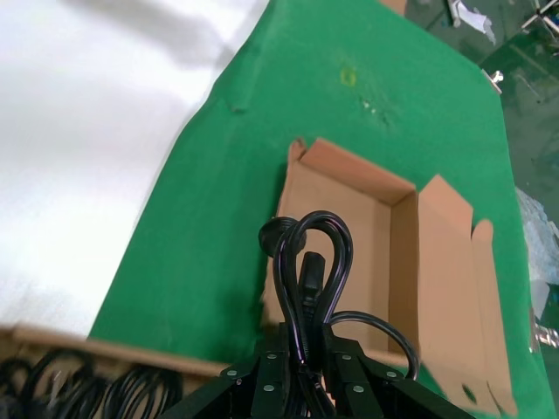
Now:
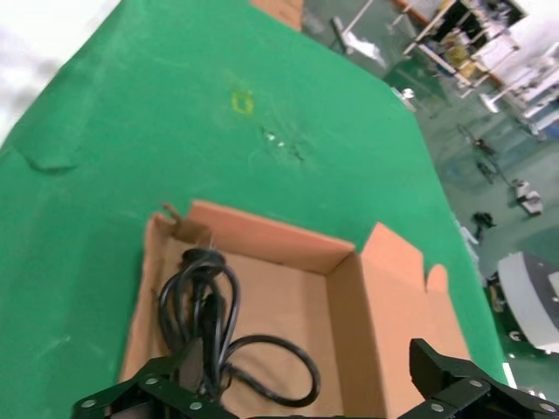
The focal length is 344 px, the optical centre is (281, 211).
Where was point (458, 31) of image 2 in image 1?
out of view
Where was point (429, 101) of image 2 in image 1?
[542, 83]
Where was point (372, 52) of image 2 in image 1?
[482, 26]
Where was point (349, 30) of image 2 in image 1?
[459, 1]
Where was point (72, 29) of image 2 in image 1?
[242, 19]
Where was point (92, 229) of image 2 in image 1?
[254, 149]
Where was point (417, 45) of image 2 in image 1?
[540, 18]
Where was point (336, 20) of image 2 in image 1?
out of view
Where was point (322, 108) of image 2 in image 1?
[411, 85]
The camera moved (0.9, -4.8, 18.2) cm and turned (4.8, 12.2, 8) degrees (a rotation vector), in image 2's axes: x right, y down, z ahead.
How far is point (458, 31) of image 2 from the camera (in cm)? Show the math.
Match in image 1: out of view, so can't triangulate
Depth by eye ≈ 398.7 cm
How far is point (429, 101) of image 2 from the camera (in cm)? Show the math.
Match in image 1: (542, 83)
Lens distortion: small
With the camera's turn undone = (542, 83) rotated by (-4.8, -12.2, -8) degrees = (421, 102)
Disparity in x = 421 − 429 = -8 px, too small to triangulate
Depth by eye ≈ 352.0 cm
